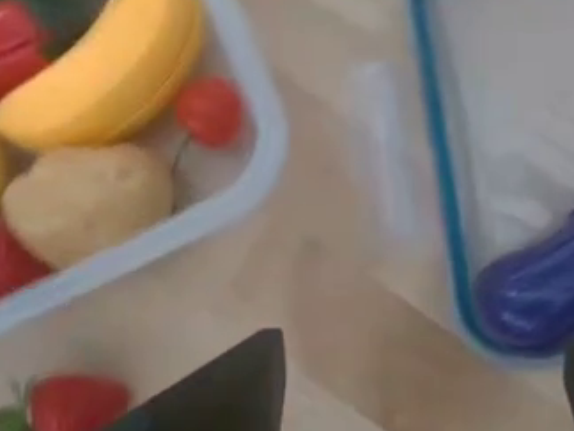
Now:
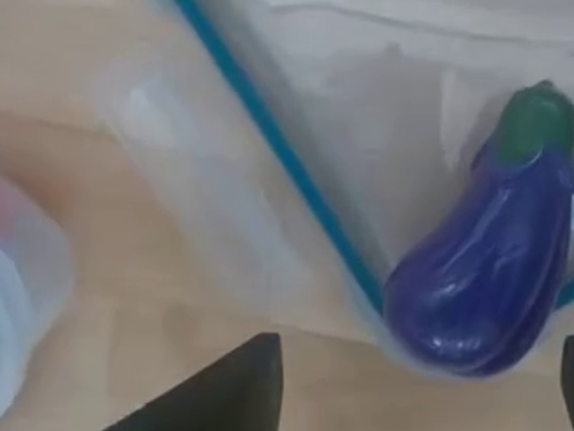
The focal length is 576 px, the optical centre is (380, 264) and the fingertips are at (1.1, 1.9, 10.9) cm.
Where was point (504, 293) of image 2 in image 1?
[557, 305]
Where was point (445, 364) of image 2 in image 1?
[504, 336]
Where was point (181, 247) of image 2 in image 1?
[341, 202]
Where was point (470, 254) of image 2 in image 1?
[549, 267]
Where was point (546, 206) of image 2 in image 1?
out of view
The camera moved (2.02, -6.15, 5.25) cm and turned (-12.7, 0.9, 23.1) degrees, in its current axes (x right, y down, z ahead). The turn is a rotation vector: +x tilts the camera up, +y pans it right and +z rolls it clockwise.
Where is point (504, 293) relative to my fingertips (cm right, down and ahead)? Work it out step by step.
Same point in image 1: (557, 305)
Lens distortion: small
Without the rotation = (557, 305) rotated by (12.7, -0.9, -23.1) degrees = (527, 107)
Disparity in y = 107 - 293 = -186 px
Pixels from centre = 107 - 264 = -157 px
Depth = (focal length * move down - pixels from centre * move ahead) / disparity = (576 * (-6.15) - (-157) * 5.25) / (-186) = (-3542.4 - (-824.25)) / (-186) = -2718.15 / (-186) = 14.6 cm
Right of the camera = (x - centre x) * depth / focal length = (504 - 380) * 14.6 / 576 = 3.1 cm
Down from the camera = (y - centre y) * depth / focal length = (293 - 264) * 14.6 / 576 = 0.7 cm
Offset = (right, down, depth) - fingertips = (3.1, 0.7, 14.6) - (1.1, 1.9, 10.9) = (2.0, -1.2, 3.7) cm
Would the fingertips close on that exact spot? no
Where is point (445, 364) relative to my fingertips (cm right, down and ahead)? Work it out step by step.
Same point in image 1: (504, 336)
Lens distortion: small
Without the rotation = (504, 336) rotated by (12.7, -0.9, -23.1) degrees = (488, 158)
Disparity in y = 158 - 364 = -206 px
Pixels from centre = 158 - 264 = -106 px
Depth = (focal length * move down - pixels from centre * move ahead) / disparity = (576 * (-6.15) - (-106) * 5.25) / (-206) = (-3542.4 - (-556.5)) / (-206) = -2985.9 / (-206) = 14.5 cm
Right of the camera = (x - centre x) * depth / focal length = (445 - 380) * 14.5 / 576 = 1.6 cm
Down from the camera = (y - centre y) * depth / focal length = (364 - 264) * 14.5 / 576 = 2.5 cm
Offset = (right, down, depth) - fingertips = (1.6, 2.5, 14.5) - (1.1, 1.9, 10.9) = (0.5, 0.6, 3.6) cm
Would the fingertips close on that exact spot? no
